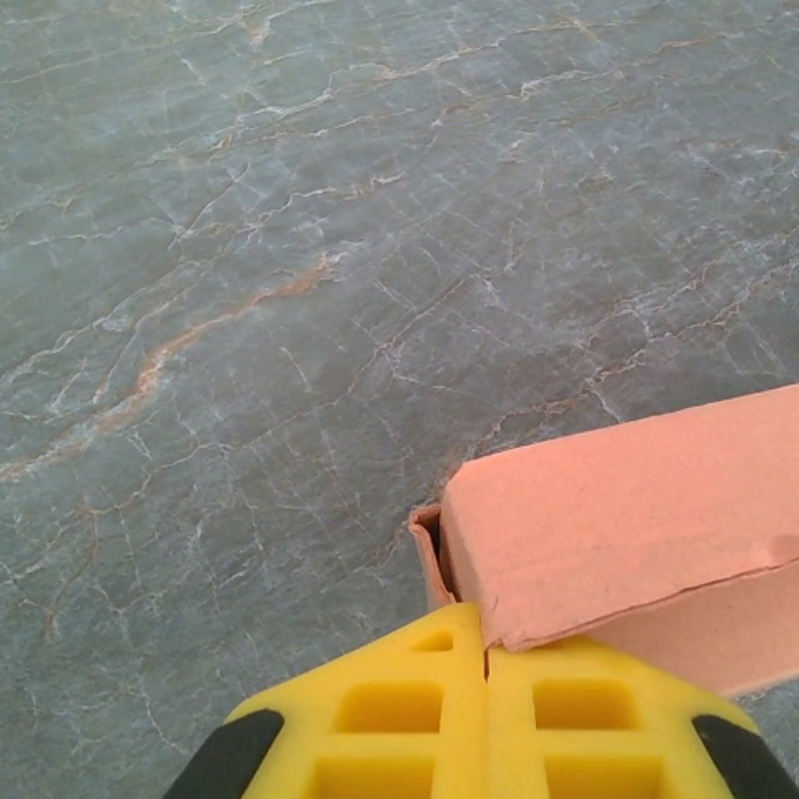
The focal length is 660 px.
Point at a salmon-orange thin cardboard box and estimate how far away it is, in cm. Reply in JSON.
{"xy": [761, 540], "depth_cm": 8.4}
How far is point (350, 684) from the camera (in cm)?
7.0
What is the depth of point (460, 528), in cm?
9.7
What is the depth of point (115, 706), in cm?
17.8
